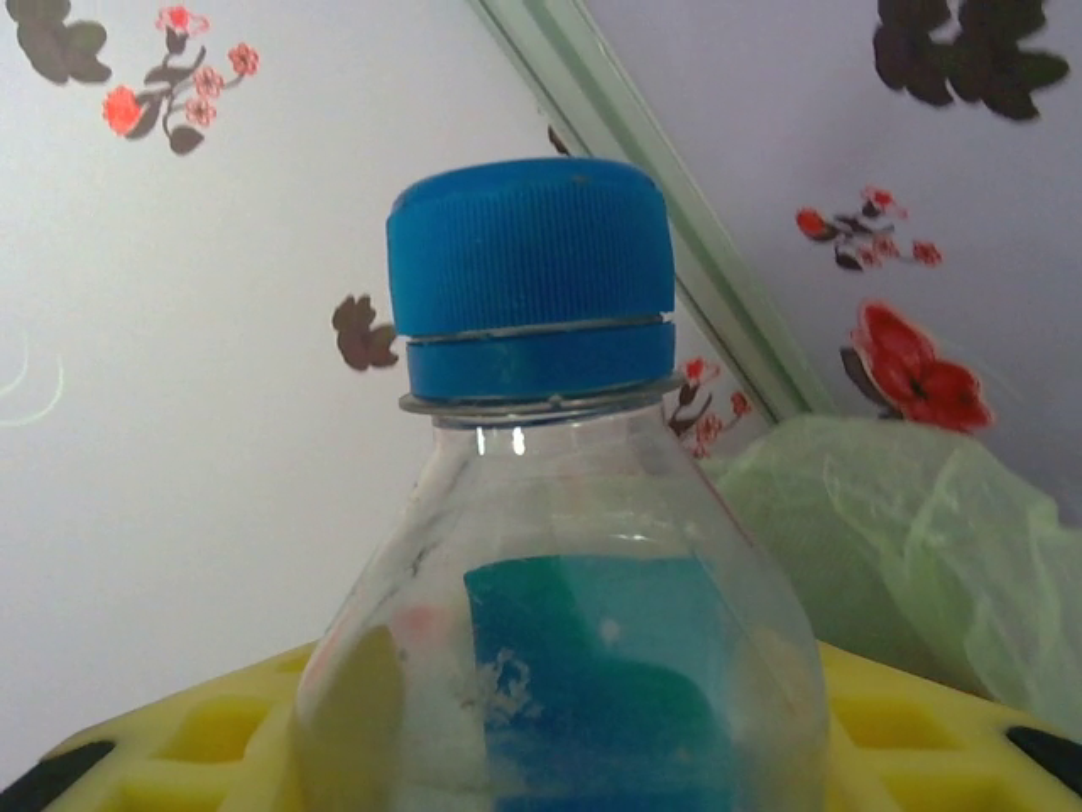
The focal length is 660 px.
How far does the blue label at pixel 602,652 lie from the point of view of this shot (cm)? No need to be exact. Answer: Relative to the camera, the blue label at pixel 602,652 sits at a depth of 6 centimeters.
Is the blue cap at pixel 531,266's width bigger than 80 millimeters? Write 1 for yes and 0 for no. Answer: 0
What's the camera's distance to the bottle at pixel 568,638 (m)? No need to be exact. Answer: From where the picture was taken, the bottle at pixel 568,638 is about 0.06 meters away.
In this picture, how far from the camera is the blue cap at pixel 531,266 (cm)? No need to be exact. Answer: The estimated depth of the blue cap at pixel 531,266 from the camera is 7 centimeters.
